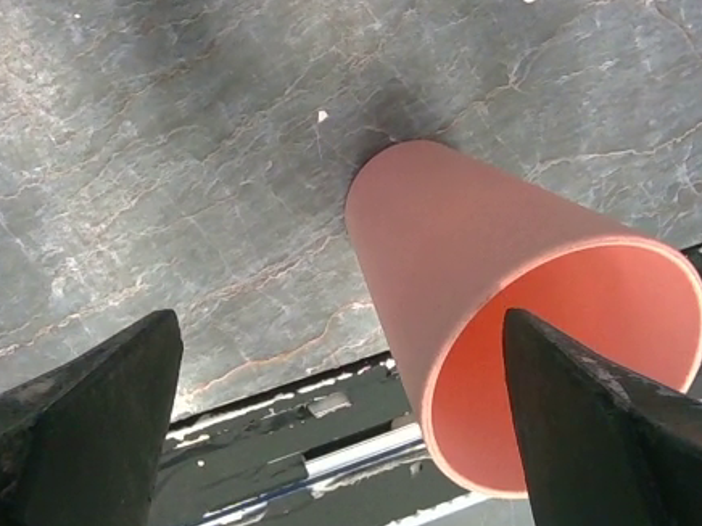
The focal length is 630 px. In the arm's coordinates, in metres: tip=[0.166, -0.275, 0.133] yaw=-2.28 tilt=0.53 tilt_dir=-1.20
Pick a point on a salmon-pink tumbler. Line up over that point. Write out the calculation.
Salmon-pink tumbler: at (461, 243)
Spot straight below the gripper: (259, 174)
Offset right in the picture ≈ 0.040 m
Offset up in the picture ≈ 0.009 m (measured parallel to the ground, though from here the point appears below the landing spot)
Picture right, in the arm's axes = (cos(yaw), sin(yaw)) = (cos(-2.28), sin(-2.28)) = (-0.651, -0.759)
Picture up, in the arm's axes = (-sin(yaw), cos(yaw)) = (0.759, -0.651)
Move = offset right × picture right + offset up × picture up = 0.040 × (-0.651, -0.759) + 0.009 × (0.759, -0.651) = (-0.019, -0.036) m
New position = tip + move = (0.166, -0.275) + (-0.019, -0.036) = (0.147, -0.311) m
Distance to move = √((-0.019)² + (-0.036)²) = 0.041 m
Lined up to begin with (within 0.02 m)? 0.041 ≥ 0.02, so no
